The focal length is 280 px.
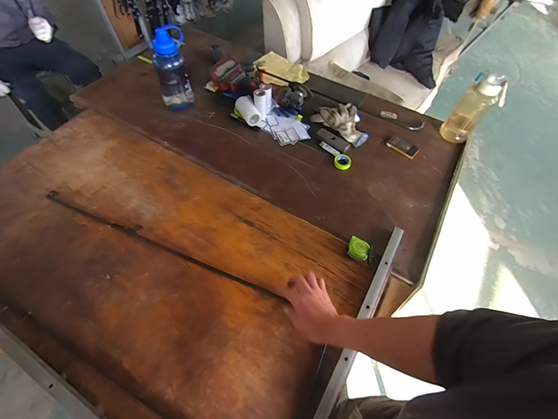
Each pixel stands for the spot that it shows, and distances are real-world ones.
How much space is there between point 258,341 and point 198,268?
0.774 feet

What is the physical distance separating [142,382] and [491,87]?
4.004 feet

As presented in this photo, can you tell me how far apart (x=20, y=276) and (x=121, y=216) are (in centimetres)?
26.7

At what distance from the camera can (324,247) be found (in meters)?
0.769

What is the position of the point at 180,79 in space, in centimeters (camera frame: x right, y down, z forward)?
(-36.0, -47.3, 101.5)

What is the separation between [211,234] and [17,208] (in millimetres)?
581

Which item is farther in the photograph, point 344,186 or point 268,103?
point 268,103

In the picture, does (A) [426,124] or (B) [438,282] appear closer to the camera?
(A) [426,124]

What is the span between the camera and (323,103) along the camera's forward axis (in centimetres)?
106.5

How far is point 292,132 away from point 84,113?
792mm

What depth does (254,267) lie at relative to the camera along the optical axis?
2.418 feet

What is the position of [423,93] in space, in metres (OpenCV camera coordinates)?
(0.974, -0.781, 1.872)

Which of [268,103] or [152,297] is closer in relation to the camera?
[152,297]

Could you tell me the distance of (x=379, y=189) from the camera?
2.897 ft

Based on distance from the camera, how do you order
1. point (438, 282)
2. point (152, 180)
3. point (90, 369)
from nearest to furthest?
point (90, 369)
point (152, 180)
point (438, 282)

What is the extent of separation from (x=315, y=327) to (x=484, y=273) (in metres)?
1.432

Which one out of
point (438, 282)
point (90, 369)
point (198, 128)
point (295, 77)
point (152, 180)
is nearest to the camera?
point (90, 369)

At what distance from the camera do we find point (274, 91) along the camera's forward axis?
3.432 ft

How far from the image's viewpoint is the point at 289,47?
1605 mm

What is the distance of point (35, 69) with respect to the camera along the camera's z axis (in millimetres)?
1619

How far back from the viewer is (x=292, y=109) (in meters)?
1.068

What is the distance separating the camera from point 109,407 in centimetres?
55.9

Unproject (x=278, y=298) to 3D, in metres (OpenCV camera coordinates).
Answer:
(-0.001, 0.222, 0.691)
